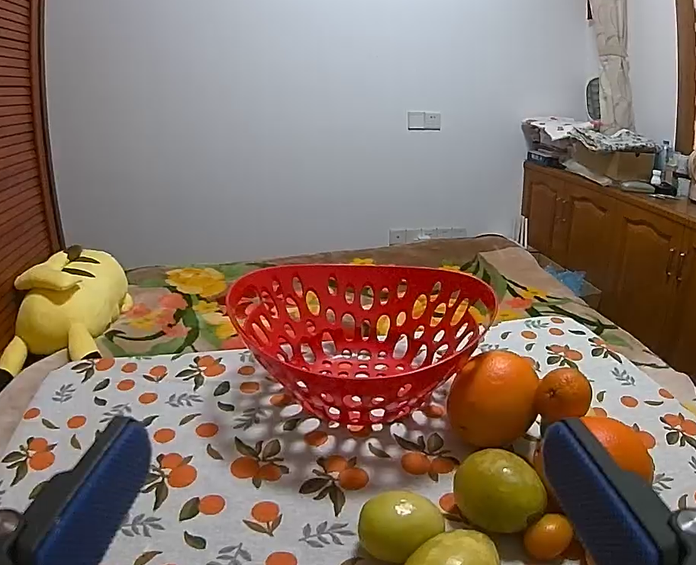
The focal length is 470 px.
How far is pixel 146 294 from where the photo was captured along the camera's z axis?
1317mm

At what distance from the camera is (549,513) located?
28.1 centimetres

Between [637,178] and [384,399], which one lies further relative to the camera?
[637,178]

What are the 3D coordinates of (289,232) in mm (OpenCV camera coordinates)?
(-297, -252, 2368)

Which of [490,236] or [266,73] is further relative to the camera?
[266,73]

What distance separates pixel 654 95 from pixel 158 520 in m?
2.48

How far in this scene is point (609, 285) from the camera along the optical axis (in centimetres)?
181.5

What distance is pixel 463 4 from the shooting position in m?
2.05

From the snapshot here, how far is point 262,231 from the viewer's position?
2.33 metres

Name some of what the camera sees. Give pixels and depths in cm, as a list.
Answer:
- red basket (362, 360): 52.4 cm

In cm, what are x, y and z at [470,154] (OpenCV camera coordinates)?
(65.1, -68.3, 237.4)

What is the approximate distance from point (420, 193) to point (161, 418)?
216.1 cm

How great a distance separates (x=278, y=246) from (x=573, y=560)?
222.0 cm

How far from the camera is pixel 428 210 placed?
2458mm

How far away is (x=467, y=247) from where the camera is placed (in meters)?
1.71

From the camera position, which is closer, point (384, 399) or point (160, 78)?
point (384, 399)

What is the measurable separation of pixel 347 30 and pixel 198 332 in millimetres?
1638

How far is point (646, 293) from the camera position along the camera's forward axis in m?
1.58
